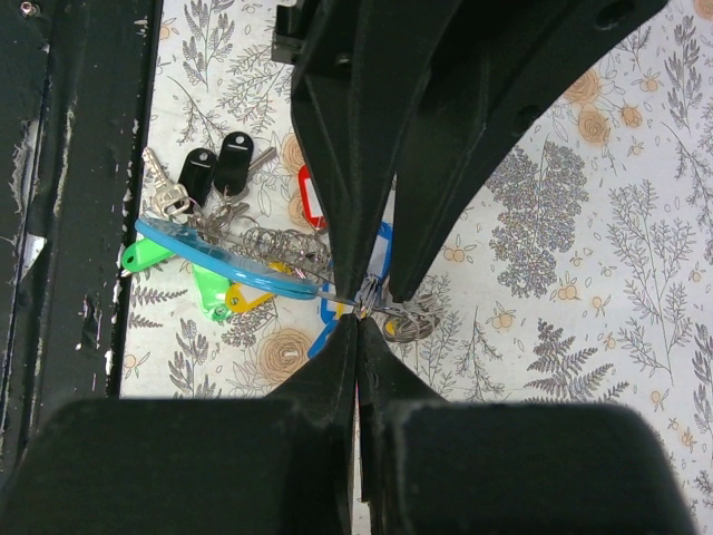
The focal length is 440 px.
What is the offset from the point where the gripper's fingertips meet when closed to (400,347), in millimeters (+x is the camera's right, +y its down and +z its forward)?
(29, 35, 165)

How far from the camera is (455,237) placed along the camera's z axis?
1.082 feet

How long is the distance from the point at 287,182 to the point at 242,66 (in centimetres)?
9.4

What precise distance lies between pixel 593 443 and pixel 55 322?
329 millimetres

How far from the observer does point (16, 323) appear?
0.902ft

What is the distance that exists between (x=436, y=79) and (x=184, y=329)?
0.231 meters

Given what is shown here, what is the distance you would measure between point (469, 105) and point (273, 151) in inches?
8.52

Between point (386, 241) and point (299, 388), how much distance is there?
0.229 metres

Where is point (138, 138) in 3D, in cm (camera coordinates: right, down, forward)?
(-15.5, -9.3, 30.2)

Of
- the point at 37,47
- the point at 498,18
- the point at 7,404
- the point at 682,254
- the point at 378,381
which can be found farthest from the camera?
the point at 682,254

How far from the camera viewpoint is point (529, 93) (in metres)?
0.116

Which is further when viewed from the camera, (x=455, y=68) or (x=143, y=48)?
(x=143, y=48)

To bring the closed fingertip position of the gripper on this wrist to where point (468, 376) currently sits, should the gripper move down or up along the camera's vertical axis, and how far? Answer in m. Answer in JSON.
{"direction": "down", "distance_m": 0.057}

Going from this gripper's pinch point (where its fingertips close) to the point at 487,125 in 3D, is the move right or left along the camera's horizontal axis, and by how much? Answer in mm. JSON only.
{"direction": "right", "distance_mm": 36}

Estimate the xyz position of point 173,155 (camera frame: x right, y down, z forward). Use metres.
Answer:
(-0.131, -0.082, 0.305)

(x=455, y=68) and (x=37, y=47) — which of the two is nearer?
(x=455, y=68)

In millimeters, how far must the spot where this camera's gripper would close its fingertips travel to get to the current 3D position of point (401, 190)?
55

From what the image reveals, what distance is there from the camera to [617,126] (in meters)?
0.363

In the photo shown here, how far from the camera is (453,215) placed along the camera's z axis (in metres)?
0.144

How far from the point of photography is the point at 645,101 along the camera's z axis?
0.371 meters

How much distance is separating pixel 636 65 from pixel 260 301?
14.74 inches

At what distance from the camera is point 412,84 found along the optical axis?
108 millimetres

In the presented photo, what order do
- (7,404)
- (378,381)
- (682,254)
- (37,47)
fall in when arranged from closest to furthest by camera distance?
(378,381) < (7,404) < (37,47) < (682,254)

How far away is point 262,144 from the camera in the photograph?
0.315 meters

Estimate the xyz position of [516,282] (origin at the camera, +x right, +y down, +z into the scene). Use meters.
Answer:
(0.119, 0.008, 0.334)

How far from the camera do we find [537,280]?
0.337 metres

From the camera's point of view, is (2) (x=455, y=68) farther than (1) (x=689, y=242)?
No
